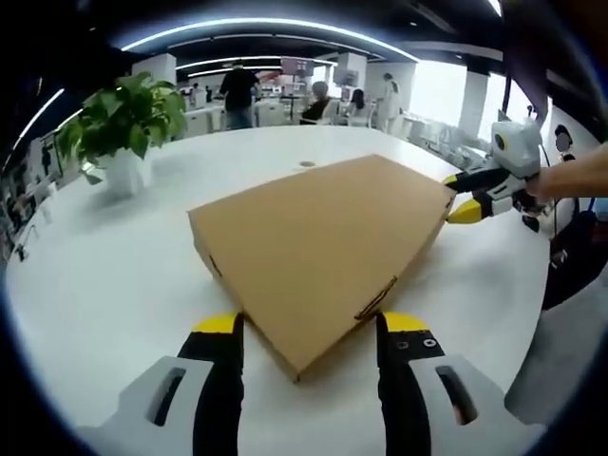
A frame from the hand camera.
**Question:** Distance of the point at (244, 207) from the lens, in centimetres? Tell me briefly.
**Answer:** The point at (244, 207) sits 14.4 centimetres from the camera.

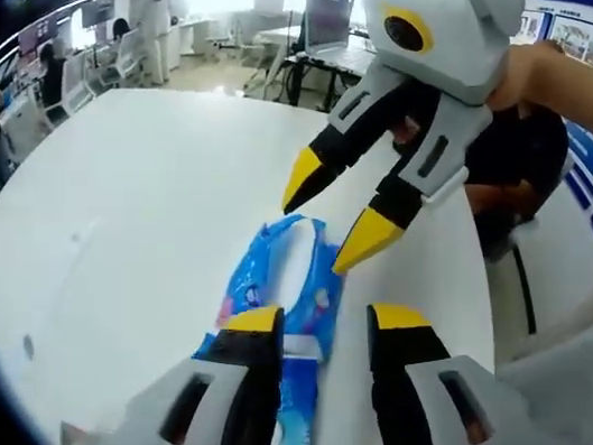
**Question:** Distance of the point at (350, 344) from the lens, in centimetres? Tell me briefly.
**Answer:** The point at (350, 344) sits 21.1 centimetres from the camera.

